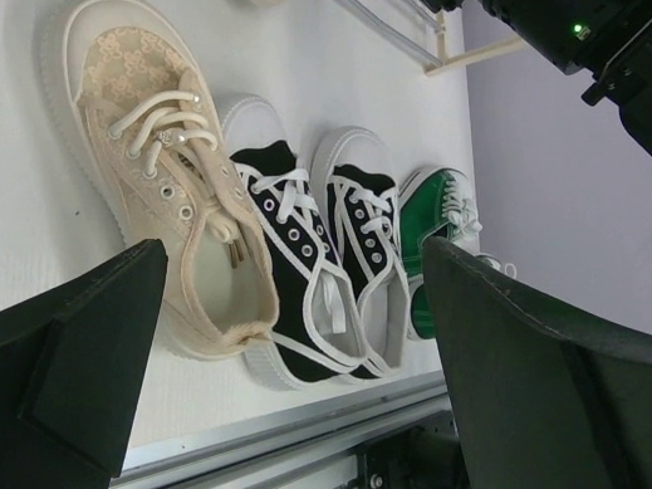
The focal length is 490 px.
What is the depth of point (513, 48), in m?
0.647
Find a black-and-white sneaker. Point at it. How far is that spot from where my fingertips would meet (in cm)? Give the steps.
Where the fingertips would meet: at (292, 251), depth ≈ 14.9 cm
Black-and-white sneaker: at (353, 184), depth ≈ 45.8 cm
Ahead = object depth - fingertip depth = 45.8 - 14.9 = 30.9 cm
Right of the fingertips ≈ 5.9 cm
Down from the fingertips ≈ -2.3 cm
Distance = √(ahead² + right² + down²) = √(30.9² + 5.9² + (-2.3)²) = 31.5 cm
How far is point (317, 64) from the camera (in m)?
0.531
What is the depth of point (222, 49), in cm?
43.4
